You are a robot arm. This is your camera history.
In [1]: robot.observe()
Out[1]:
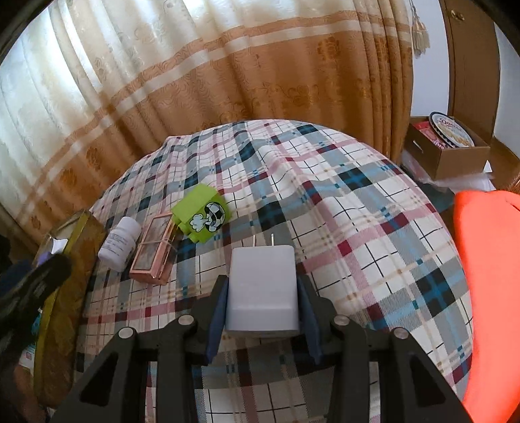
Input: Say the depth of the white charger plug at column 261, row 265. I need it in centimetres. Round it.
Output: Approx. 11 centimeters
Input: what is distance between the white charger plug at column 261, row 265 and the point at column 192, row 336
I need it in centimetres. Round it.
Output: Approx. 6 centimeters
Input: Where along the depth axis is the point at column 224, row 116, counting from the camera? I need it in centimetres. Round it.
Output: Approx. 47 centimeters
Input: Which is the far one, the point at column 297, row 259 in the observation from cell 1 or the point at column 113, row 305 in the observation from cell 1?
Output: The point at column 113, row 305 in the observation from cell 1
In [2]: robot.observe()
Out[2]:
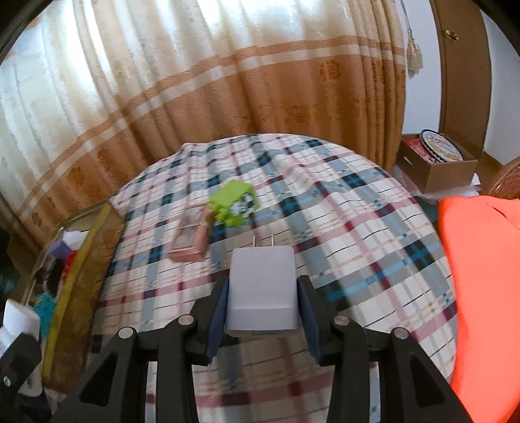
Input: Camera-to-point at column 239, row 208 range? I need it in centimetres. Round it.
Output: Approx. 21 centimeters
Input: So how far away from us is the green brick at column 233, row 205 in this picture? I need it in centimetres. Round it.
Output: Approx. 20 centimeters
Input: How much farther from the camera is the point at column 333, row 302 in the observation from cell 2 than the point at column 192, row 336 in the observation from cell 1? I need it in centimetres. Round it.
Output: 6 centimeters
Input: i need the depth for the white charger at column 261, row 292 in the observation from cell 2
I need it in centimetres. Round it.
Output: Approx. 10 centimeters
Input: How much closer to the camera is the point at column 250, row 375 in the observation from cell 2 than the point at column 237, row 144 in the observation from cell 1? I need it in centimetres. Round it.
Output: 16 centimeters
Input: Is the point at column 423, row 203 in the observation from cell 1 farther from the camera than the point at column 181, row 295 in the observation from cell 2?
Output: No
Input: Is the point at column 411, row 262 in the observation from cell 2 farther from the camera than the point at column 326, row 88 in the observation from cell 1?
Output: No
